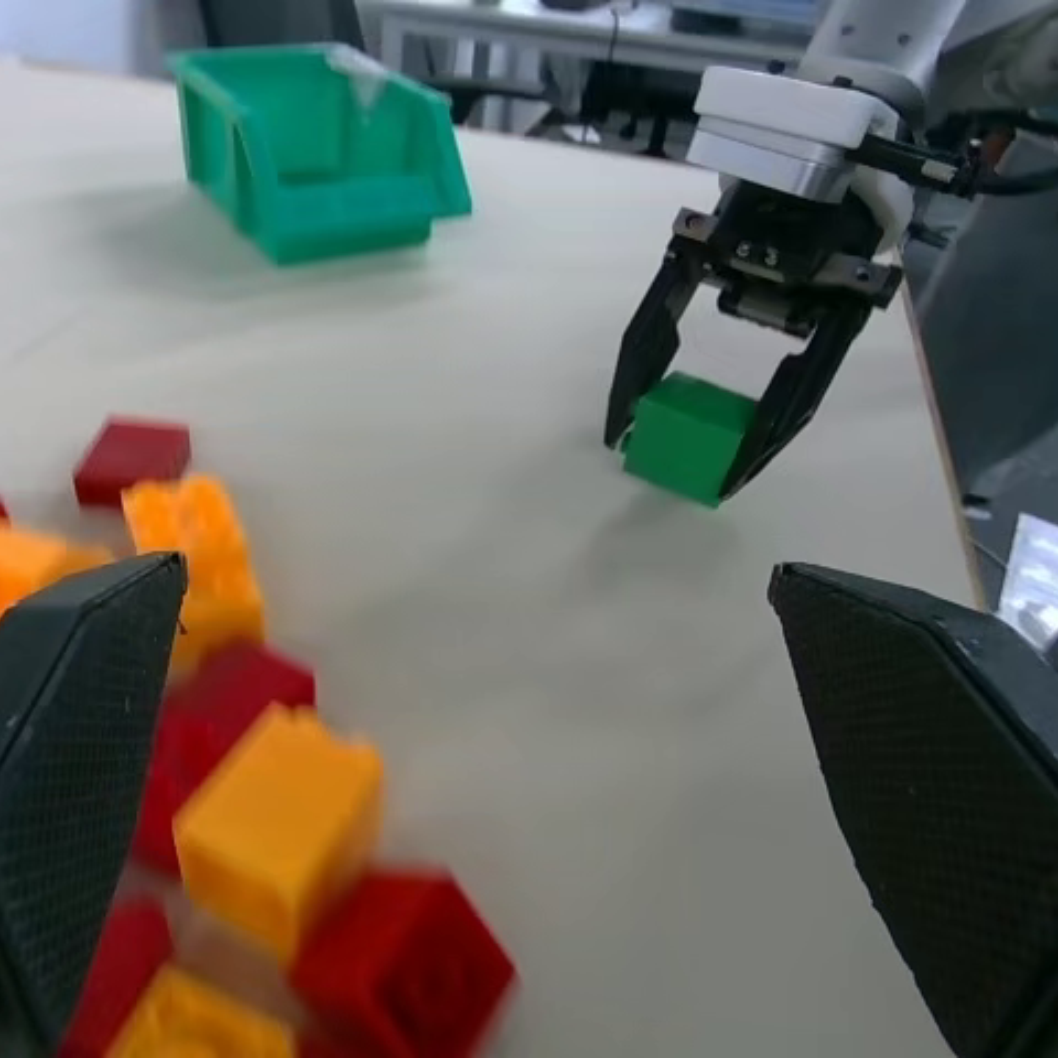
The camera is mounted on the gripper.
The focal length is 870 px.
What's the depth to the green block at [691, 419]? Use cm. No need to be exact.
That's 32 centimetres.

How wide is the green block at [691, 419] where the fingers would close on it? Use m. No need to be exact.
Around 0.04 metres, I'd say.

